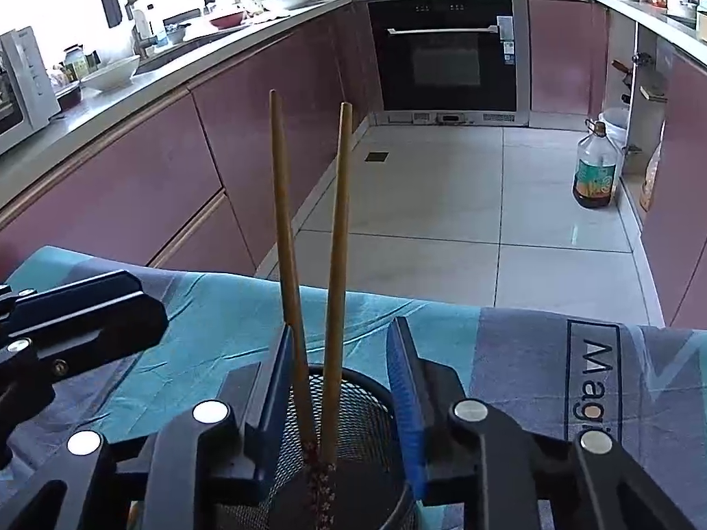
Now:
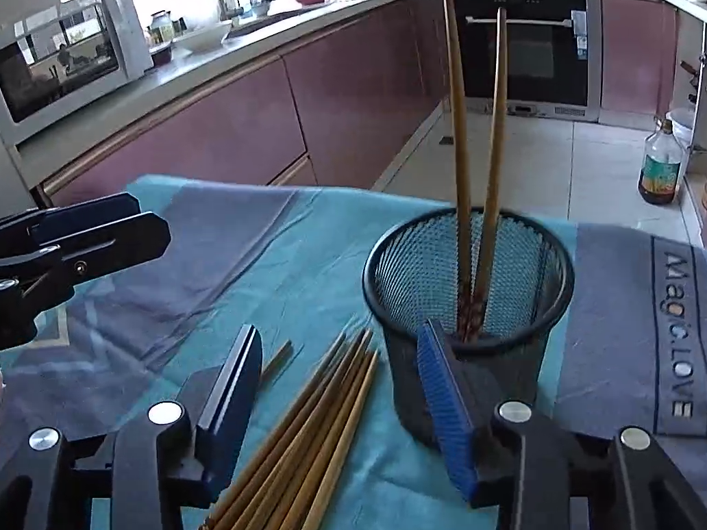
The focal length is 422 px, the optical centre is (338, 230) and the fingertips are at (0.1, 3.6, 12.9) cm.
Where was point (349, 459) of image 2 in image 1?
out of view
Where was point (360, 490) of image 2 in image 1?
out of view
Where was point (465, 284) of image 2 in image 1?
[310, 452]
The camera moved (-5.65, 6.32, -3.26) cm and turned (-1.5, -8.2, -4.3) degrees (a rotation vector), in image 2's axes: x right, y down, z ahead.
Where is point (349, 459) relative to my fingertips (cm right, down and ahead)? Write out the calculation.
In image 1: out of view, so can't triangulate
Estimated depth ≈ 20.3 cm
Right of the camera ≈ 0.6 cm
Down from the camera ≈ 12.3 cm
From the fingertips = (right, down, depth) − fingertips = (0.6, 12.3, 20.3) − (0.1, 3.6, 12.9) = (0.5, 8.7, 7.4) cm
If I closed now, would that point be between the fingertips? no
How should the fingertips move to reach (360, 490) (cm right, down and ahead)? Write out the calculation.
In image 1: out of view, so can't triangulate
Estimated depth ≈ 18.7 cm
Right of the camera ≈ 1.1 cm
Down from the camera ≈ 13.4 cm
From the fingertips = (right, down, depth) − fingertips = (1.1, 13.4, 18.7) − (0.1, 3.6, 12.9) = (1.0, 9.8, 5.8) cm
If I closed now, would that point be between the fingertips? no
